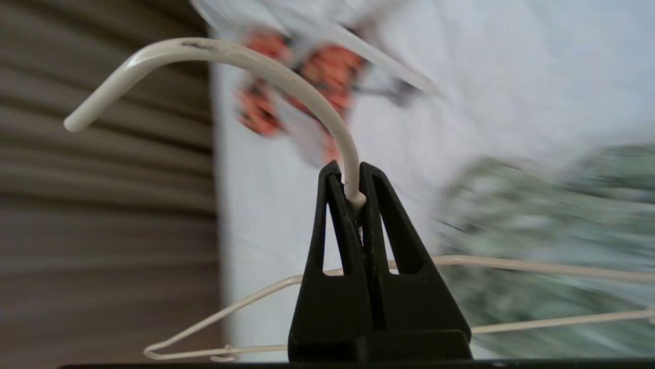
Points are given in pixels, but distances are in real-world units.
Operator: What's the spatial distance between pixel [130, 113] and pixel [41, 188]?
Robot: around 0.44 m
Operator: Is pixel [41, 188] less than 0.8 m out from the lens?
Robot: no
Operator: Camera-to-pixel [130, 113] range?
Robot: around 1.41 m
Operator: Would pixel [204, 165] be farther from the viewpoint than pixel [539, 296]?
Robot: yes
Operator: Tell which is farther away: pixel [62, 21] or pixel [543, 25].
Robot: pixel [62, 21]
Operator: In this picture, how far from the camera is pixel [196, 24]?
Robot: around 1.71 m
